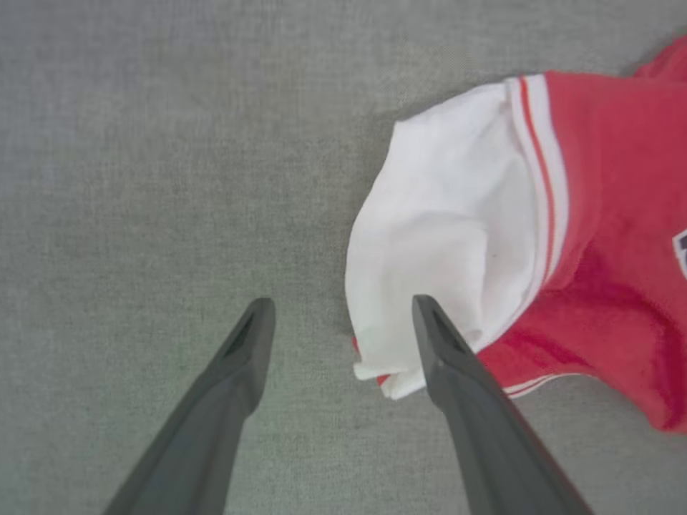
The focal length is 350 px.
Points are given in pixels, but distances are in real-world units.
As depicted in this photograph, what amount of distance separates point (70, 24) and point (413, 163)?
6.42 inches

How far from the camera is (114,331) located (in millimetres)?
151

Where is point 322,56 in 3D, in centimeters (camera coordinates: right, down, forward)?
(-0.9, -8.9, 15.2)

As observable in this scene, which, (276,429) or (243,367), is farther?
(276,429)

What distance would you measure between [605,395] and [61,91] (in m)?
0.288

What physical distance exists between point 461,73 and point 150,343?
18.3 centimetres

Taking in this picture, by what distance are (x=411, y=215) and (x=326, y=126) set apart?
0.189 feet

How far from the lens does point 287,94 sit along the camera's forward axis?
15.1 cm

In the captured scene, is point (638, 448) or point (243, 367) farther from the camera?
point (638, 448)

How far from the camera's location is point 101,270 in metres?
0.150

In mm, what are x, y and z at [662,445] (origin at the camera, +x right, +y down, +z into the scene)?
(165, 98, 173)

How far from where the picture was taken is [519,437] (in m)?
0.061

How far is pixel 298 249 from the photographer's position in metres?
0.153

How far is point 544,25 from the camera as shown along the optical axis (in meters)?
0.156

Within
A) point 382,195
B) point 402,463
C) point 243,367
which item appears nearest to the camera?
point 243,367

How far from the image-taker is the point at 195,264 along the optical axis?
0.497ft

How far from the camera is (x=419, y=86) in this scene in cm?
15.4

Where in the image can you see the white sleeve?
(445, 215)
